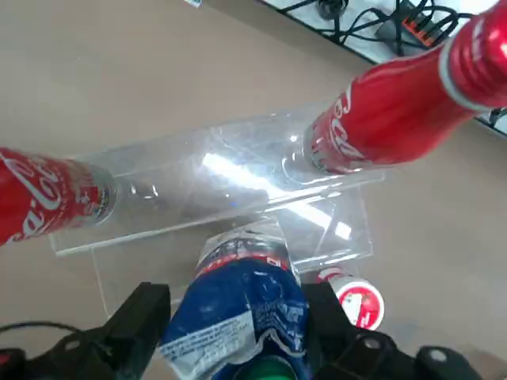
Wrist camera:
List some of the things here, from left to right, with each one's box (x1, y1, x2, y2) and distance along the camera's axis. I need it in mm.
- red Coca-Cola bottle: [0, 147, 116, 245], 153 mm
- black cable: [0, 321, 110, 355], 392 mm
- clear plastic box: [51, 103, 384, 314], 255 mm
- red Coca-Cola bottle: [303, 1, 507, 174], 125 mm
- red and white can: [318, 268, 385, 330], 304 mm
- black cable: [394, 0, 404, 56], 396 mm
- black cable: [426, 13, 459, 45], 391 mm

